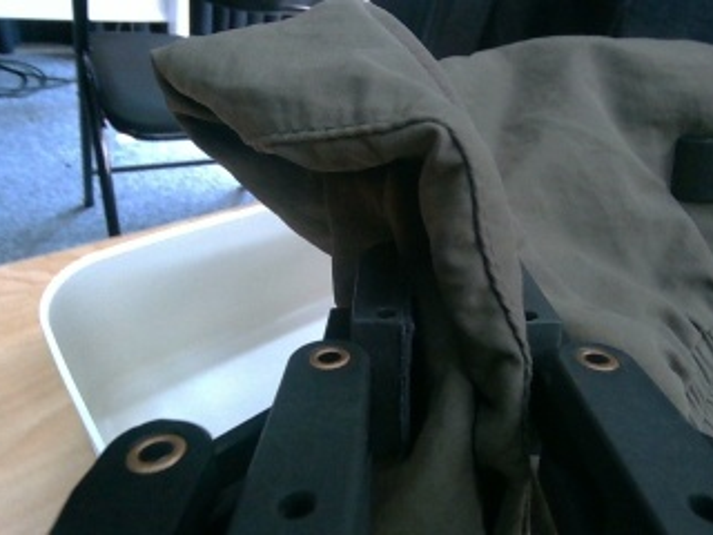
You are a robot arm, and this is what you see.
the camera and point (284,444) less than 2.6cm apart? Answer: no
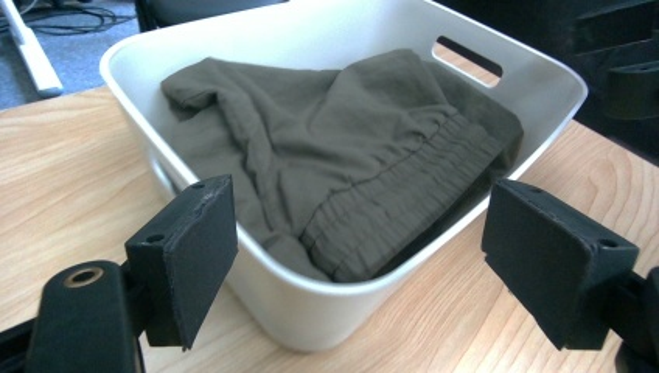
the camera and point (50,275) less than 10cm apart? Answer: no
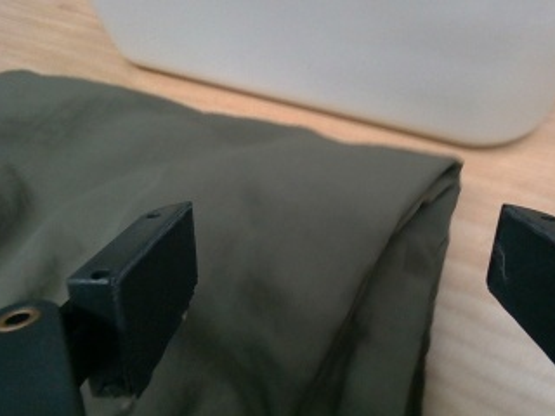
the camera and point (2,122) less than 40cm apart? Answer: yes
